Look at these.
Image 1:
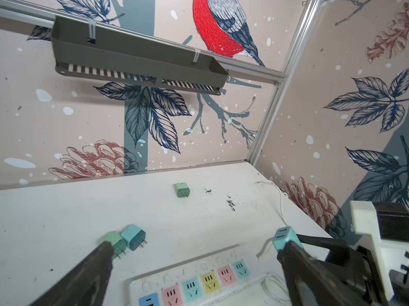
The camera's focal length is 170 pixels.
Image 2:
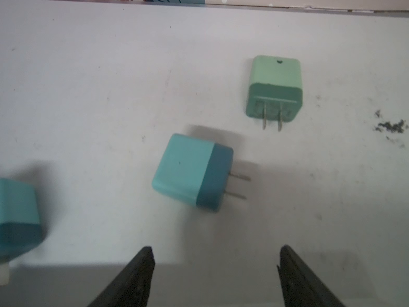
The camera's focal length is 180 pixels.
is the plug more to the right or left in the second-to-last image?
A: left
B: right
B
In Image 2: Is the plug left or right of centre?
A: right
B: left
A
